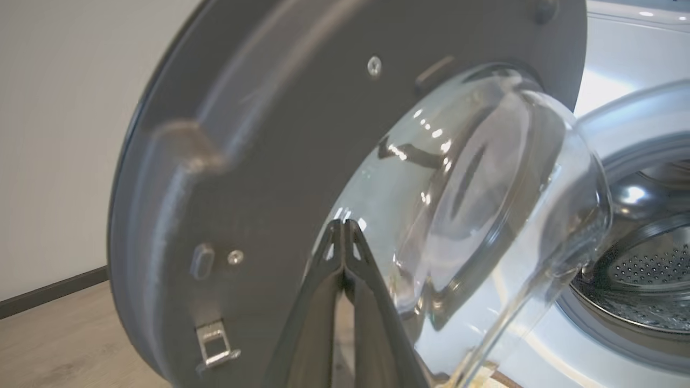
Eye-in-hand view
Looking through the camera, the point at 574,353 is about 40.8cm away.
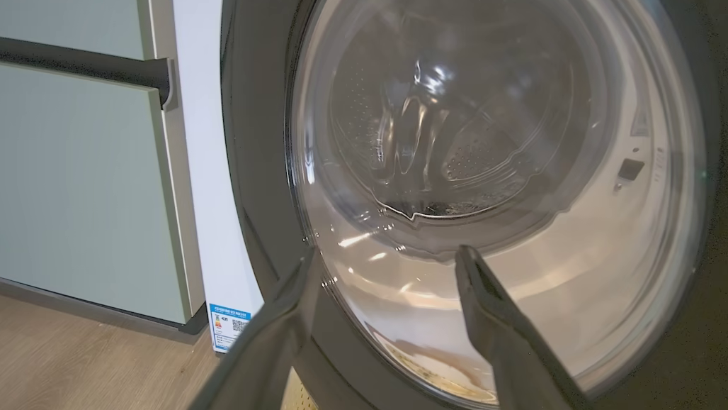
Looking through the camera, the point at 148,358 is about 61.9cm away.
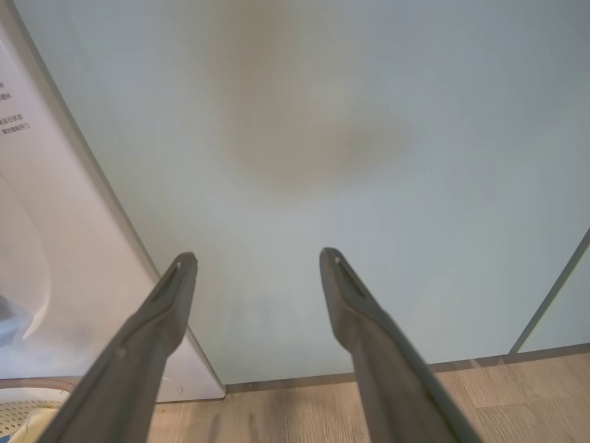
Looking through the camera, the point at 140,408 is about 5.8cm away.
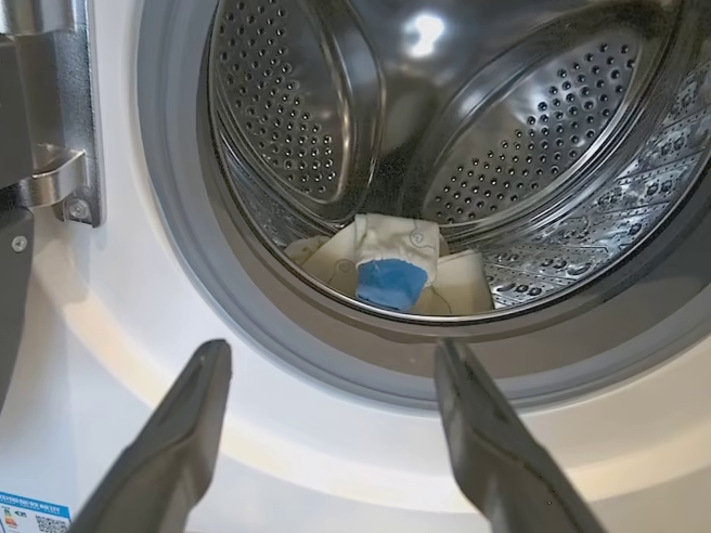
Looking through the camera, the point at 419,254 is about 43.3cm away.
